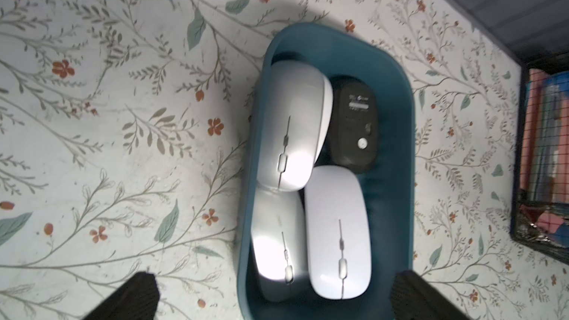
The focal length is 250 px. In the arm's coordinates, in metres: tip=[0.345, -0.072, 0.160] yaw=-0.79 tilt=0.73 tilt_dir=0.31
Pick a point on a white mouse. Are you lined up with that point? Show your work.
White mouse: pixel (337, 219)
Spot straight below the gripper: (210, 226)
Offset right in the image ≈ 0.106 m
Offset up in the image ≈ 0.005 m
Image right, in the arm's axes = (cos(yaw), sin(yaw)) = (cos(-0.79), sin(-0.79)) = (0.704, -0.710)
Image up, in the arm's axes = (-sin(yaw), cos(yaw)) = (0.710, 0.704)
Move = offset right × image right + offset up × image up = 0.106 × (0.704, -0.710) + 0.005 × (0.710, 0.704) = (0.078, -0.072) m
Target = tip + move = (0.345, -0.072) + (0.078, -0.072) = (0.423, -0.144) m
Length of the move = √(0.078² + (-0.072)²) = 0.106 m
Lined up (within 0.02 m)? 0.106 ≥ 0.02, so no
